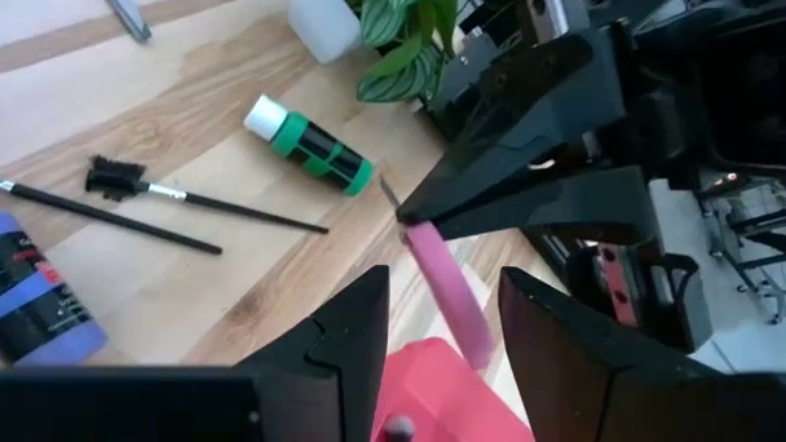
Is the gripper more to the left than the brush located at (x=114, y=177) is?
No
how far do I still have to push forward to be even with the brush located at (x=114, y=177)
About 135 millimeters along the axis.
